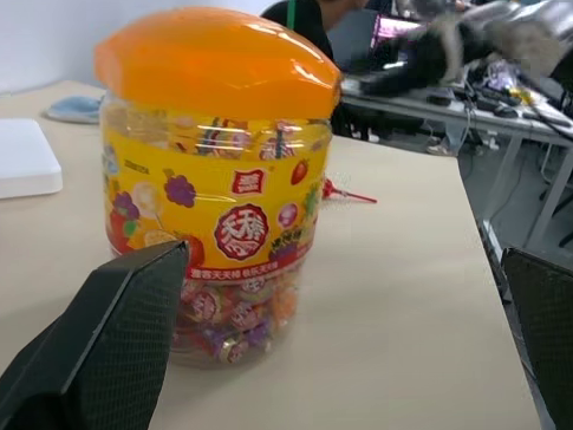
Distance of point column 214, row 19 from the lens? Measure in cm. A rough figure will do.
Depth: 25 centimeters.
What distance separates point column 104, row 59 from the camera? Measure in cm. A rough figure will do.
Its depth is about 26 centimeters.
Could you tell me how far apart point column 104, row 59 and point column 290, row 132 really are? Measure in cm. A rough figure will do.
I'd say 11 centimeters.
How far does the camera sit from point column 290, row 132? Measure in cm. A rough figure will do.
Roughly 25 centimeters.
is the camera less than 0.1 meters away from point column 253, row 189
No.
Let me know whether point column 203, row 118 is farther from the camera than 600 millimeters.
No.
